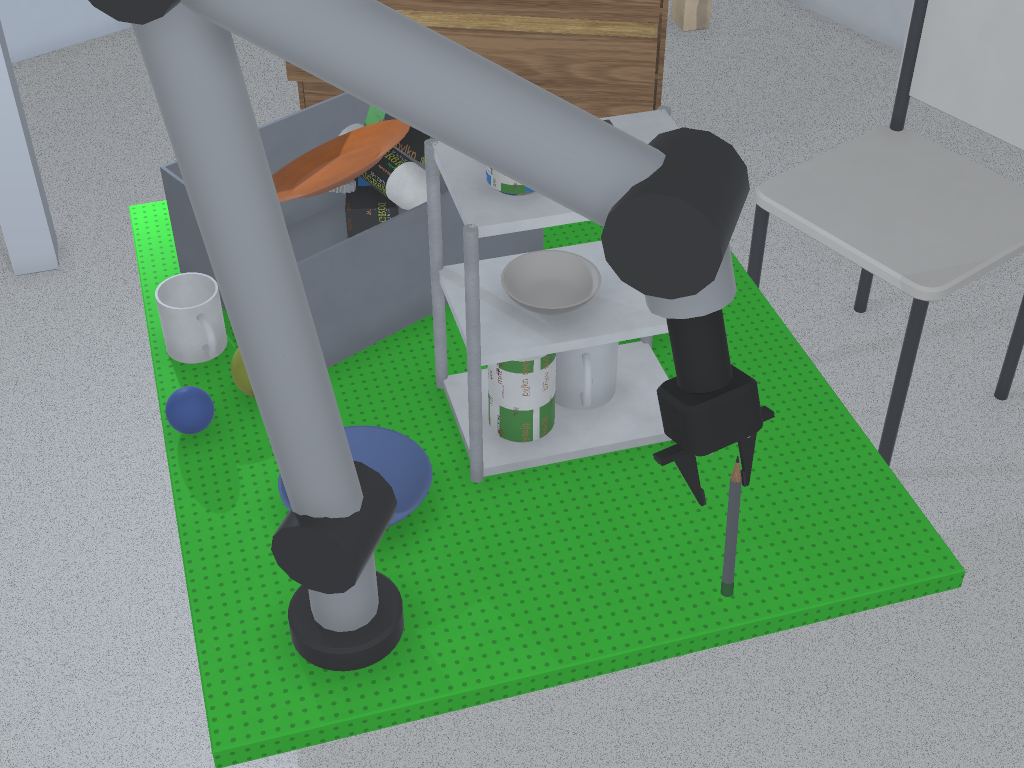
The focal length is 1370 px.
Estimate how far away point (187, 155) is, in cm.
103.9
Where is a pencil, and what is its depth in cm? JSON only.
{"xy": [731, 531], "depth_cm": 113.2}
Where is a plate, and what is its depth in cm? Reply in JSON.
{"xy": [338, 160], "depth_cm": 184.0}
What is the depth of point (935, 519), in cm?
258.1
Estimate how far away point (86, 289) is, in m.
3.14
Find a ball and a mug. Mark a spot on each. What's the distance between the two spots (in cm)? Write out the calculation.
Ball: pixel (189, 410), depth ≈ 159.7 cm
Mug: pixel (194, 324), depth ≈ 169.9 cm
Offset across the image ≈ 10.6 cm
Depth offset = 169.9 - 159.7 = 10.2 cm
Straight-line distance = √(offset across the image² + depth offset²) = √(10.6² + 10.2²) = 14.7 cm
